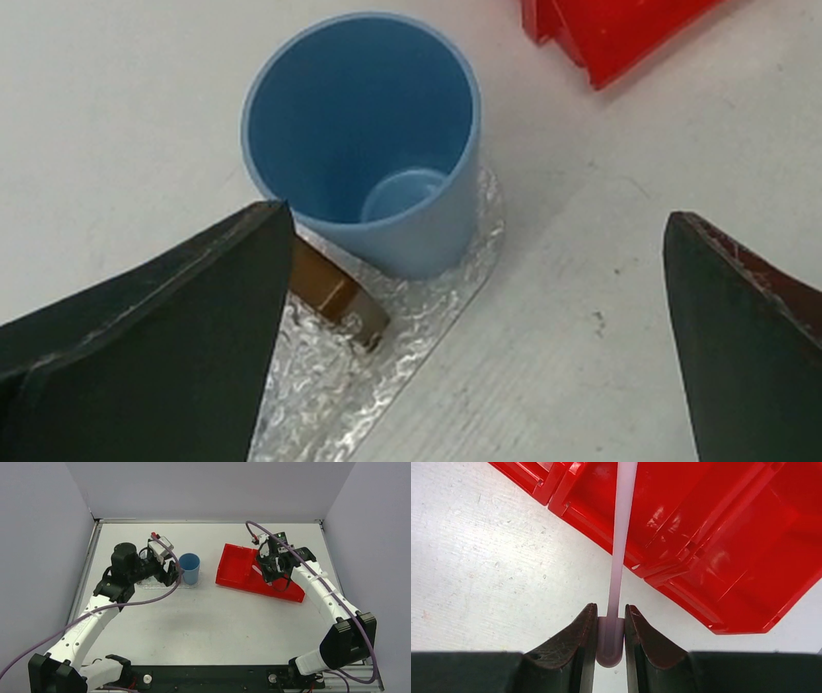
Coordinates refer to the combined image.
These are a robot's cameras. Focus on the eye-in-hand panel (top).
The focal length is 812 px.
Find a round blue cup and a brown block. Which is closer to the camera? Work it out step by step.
Round blue cup: pixel (366, 137), depth ≈ 37.2 cm
Brown block: pixel (331, 294), depth ≈ 31.6 cm
Compare the depths: 31.6 < 37.2
Answer: brown block
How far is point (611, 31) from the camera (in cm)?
40.2
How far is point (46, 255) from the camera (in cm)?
41.8
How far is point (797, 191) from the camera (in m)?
0.405
